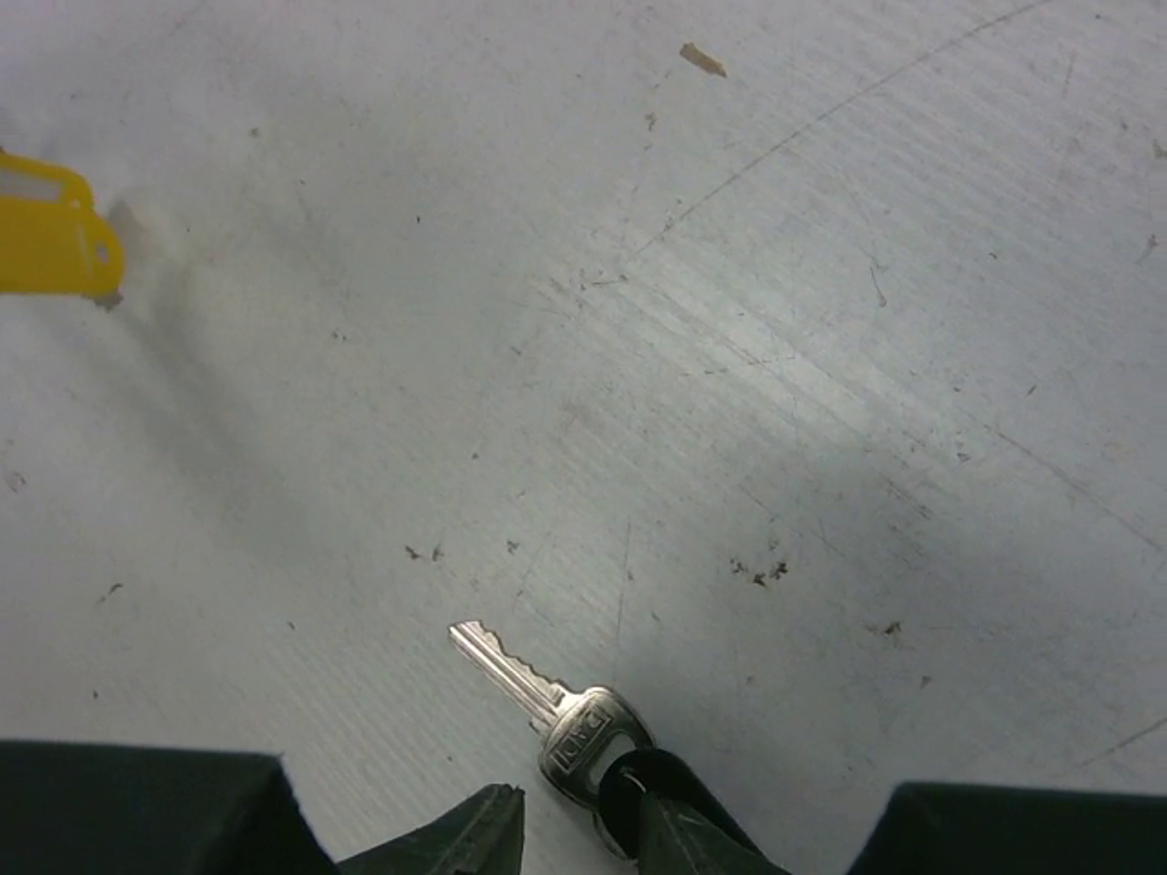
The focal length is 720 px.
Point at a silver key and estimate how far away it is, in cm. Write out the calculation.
Location: (577, 724)
Opposite edges: (467, 621), (601, 755)
Size in the image = √((601 - 467)² + (755 - 621)²) = 190 px
Real size ≈ 4.1 cm
Depth = focal length · real size / size in the image = 720 · 4.1 / 190 = 15.5 cm
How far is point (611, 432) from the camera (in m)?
0.154
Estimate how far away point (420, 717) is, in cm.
16.6
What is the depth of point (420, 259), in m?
0.170
